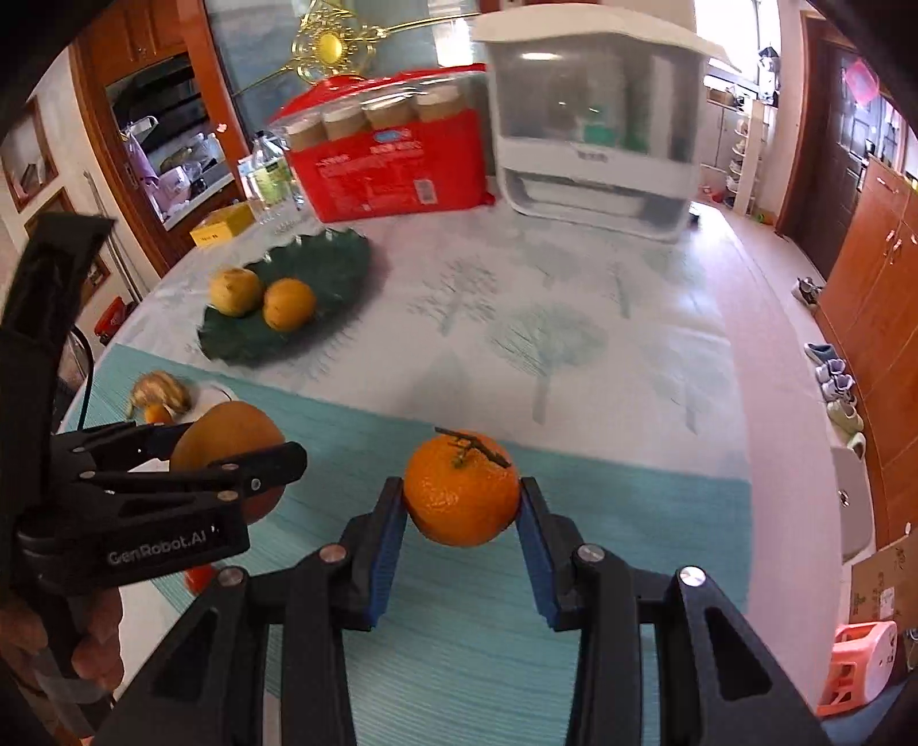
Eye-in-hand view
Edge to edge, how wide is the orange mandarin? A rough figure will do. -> 37 mm
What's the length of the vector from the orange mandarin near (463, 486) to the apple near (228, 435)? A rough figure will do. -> 105 mm
